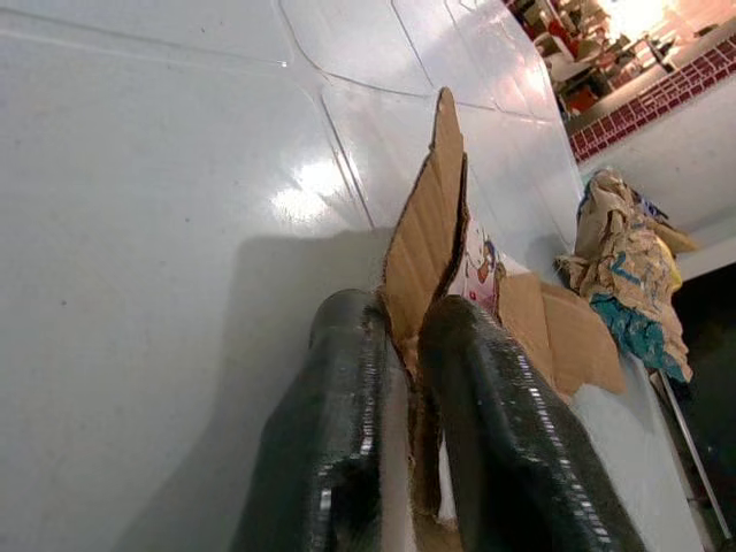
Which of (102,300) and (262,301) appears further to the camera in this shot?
(262,301)

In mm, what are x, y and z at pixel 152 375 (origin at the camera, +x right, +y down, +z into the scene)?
(-36, 17, 77)

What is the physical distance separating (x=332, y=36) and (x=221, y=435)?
0.158 meters

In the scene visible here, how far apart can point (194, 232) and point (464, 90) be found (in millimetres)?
241

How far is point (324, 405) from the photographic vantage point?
0.064m

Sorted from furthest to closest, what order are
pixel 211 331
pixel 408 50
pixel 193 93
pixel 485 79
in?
pixel 485 79 → pixel 408 50 → pixel 193 93 → pixel 211 331

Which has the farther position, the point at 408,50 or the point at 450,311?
the point at 408,50

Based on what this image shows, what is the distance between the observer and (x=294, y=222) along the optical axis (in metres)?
0.119

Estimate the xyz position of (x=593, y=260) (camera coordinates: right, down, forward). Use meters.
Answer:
(0.128, -0.009, 0.268)

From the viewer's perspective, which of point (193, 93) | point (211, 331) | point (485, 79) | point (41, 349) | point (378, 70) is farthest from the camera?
point (485, 79)

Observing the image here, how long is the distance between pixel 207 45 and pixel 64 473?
0.348ft

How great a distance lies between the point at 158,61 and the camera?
10.7cm

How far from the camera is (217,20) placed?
0.131 m

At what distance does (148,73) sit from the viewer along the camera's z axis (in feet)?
0.341

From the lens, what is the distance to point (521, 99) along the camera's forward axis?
420 mm

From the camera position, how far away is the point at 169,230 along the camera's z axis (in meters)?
0.091

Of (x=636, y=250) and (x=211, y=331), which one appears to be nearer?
(x=211, y=331)

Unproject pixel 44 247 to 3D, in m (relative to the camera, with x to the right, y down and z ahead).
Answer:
(-0.052, -0.004, 0.074)

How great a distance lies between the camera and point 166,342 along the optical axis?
0.082 meters

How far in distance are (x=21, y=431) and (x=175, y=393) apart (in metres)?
0.021

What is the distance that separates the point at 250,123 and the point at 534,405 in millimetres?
98

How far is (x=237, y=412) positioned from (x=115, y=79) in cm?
7.2

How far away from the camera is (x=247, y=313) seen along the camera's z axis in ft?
0.316
